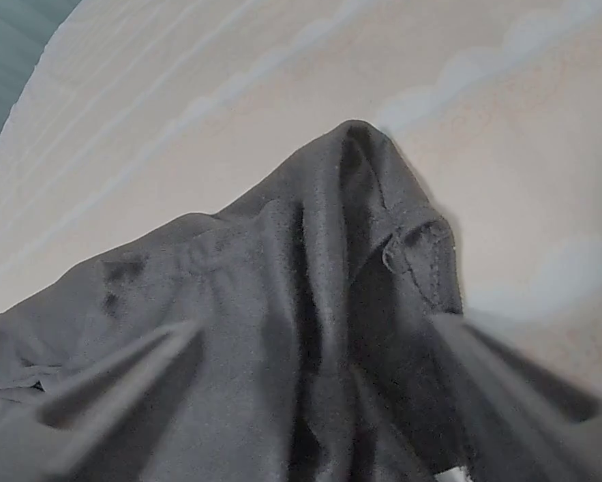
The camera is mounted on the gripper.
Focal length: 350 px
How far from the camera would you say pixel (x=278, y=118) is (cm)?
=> Approximately 16.3 centimeters.
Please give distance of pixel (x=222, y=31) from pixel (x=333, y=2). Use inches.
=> 3.9 inches or so.
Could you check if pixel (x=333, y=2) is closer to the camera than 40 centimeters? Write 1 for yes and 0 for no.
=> 1
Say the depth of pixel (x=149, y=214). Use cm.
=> Roughly 20.8 centimeters.
